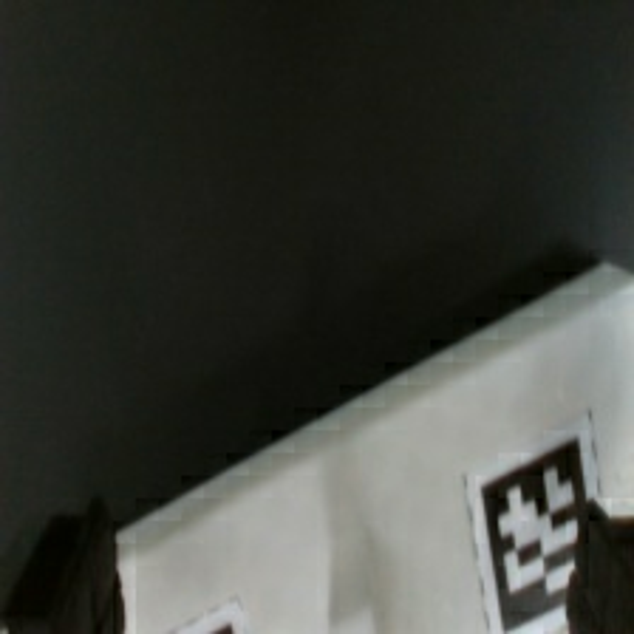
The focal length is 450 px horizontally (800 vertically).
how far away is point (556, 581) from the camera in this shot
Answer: 3.7 in
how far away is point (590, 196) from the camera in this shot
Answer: 3.8 in
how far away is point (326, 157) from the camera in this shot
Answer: 3.8 in
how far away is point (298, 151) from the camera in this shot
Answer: 3.8 in
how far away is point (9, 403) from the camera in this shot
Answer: 4.1 in
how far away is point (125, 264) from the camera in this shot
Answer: 4.0 in
